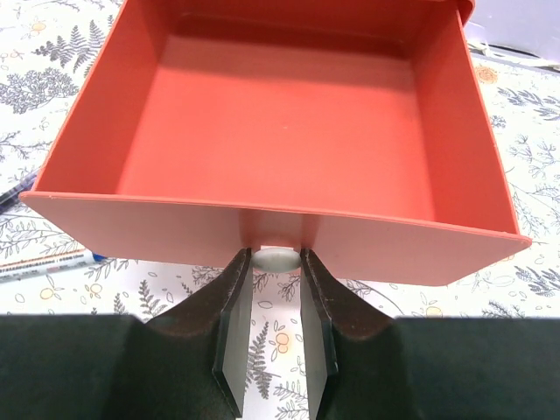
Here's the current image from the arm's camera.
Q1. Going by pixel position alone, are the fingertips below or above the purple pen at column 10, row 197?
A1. below

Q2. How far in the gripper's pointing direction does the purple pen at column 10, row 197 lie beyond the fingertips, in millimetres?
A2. roughly 97 millimeters

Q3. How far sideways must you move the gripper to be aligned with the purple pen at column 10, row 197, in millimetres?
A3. left: 208 millimeters

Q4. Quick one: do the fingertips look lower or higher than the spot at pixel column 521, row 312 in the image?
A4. higher

